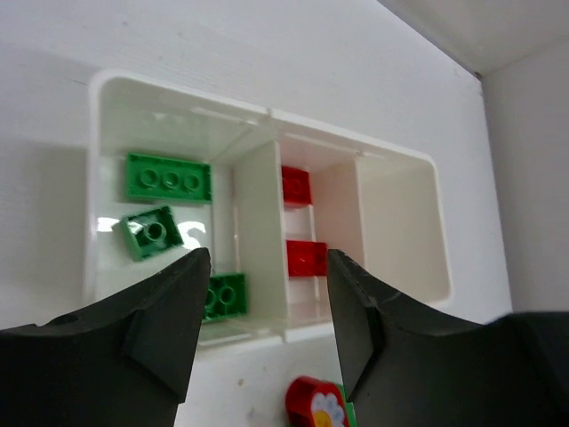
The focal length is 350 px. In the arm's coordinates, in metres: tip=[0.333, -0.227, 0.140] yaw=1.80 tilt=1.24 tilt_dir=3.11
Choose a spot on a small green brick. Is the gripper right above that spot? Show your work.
Small green brick: at (226, 302)
Spot straight below the gripper: (167, 279)
Offset right in the image ~ 0.038 m
Offset up in the image ~ -0.017 m
Image right, in the arm's axes = (cos(yaw), sin(yaw)) = (cos(1.80), sin(1.80)) = (-0.227, 0.974)
Image up, in the arm's axes = (-sin(yaw), cos(yaw)) = (-0.974, -0.227)
Move = offset right * image right + offset up * image up = 0.038 * (-0.227, 0.974) + (-0.017) * (-0.974, -0.227) = (0.008, 0.041) m
Goal = tip + move = (0.333, -0.227) + (0.008, 0.041) = (0.341, -0.186) m
Distance to move = sqrt(0.008**2 + 0.041**2) = 0.042 m
Lined up (within 0.02 m)? 0.042 >= 0.02, so no
